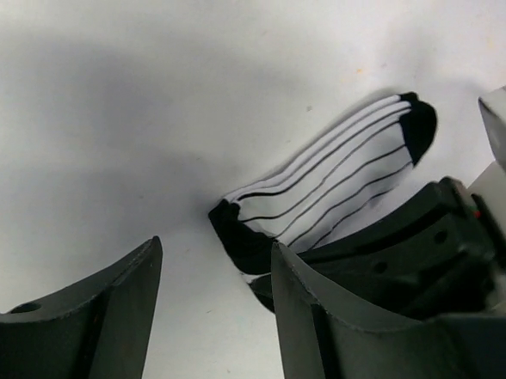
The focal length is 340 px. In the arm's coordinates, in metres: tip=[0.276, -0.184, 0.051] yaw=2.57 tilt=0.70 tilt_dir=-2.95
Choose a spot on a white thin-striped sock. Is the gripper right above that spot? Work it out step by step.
White thin-striped sock: at (334, 185)
Spot straight below the gripper: (176, 211)
Gap right in the image ≈ 0.115 m
Gap up in the image ≈ -0.003 m
Image right, in the arm's axes = (cos(yaw), sin(yaw)) = (cos(2.57), sin(2.57)) = (-0.841, 0.541)
Image up, in the arm's axes = (-sin(yaw), cos(yaw)) = (-0.541, -0.841)
Move = gap right × image right + gap up × image up = 0.115 × (-0.841, 0.541) + (-0.003) × (-0.541, -0.841) = (-0.095, 0.065) m
Target = tip + move = (0.276, -0.184) + (-0.095, 0.065) = (0.181, -0.119) m
Length of the move = √((-0.095)² + 0.065²) = 0.115 m
Lined up (within 0.02 m)? 0.115 ≥ 0.02, so no
